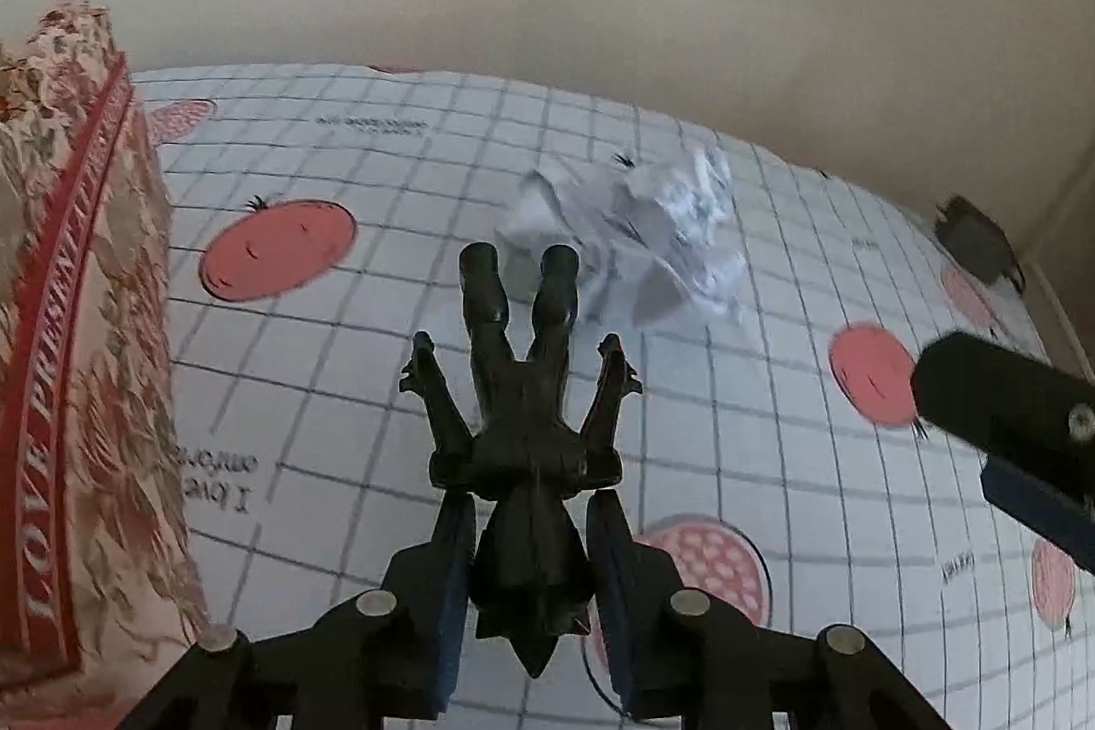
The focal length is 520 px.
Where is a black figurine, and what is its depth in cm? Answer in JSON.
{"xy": [529, 572], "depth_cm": 9.4}
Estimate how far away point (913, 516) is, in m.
0.177
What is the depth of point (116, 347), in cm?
11.1
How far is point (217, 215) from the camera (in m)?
0.214
